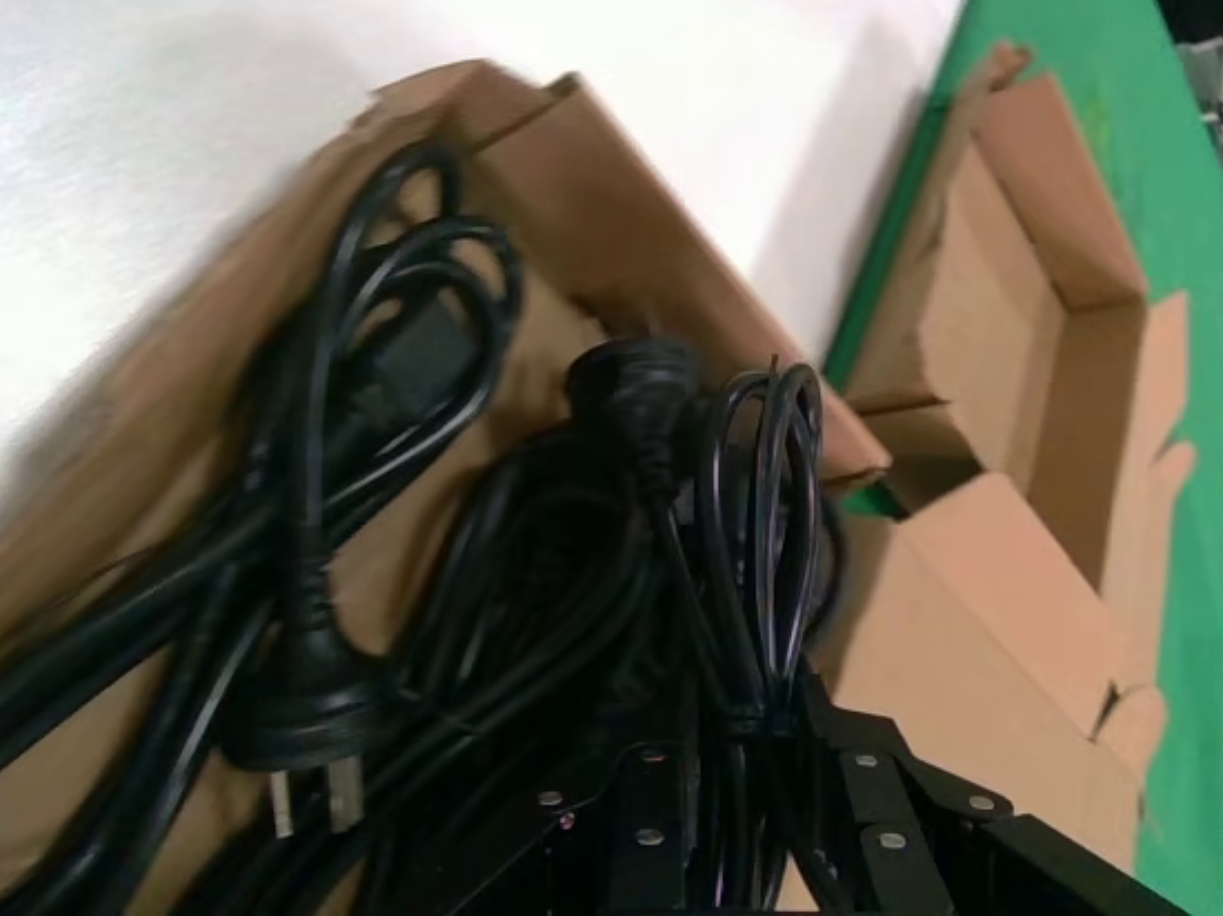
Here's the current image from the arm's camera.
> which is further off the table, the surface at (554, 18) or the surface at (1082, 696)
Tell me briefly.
Of the surface at (554, 18) and the surface at (1082, 696), the surface at (1082, 696) is higher.
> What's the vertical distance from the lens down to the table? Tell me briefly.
The camera is 222 mm above the table.
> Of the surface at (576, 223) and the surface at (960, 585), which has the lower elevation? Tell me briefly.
The one that's lower is the surface at (576, 223).
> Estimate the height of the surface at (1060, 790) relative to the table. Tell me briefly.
Relative to the table, the height of the surface at (1060, 790) is 52 mm.
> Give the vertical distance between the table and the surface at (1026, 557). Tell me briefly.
Relative to the table, the height of the surface at (1026, 557) is 62 mm.
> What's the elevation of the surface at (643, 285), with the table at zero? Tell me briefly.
Relative to the table, the height of the surface at (643, 285) is 30 mm.
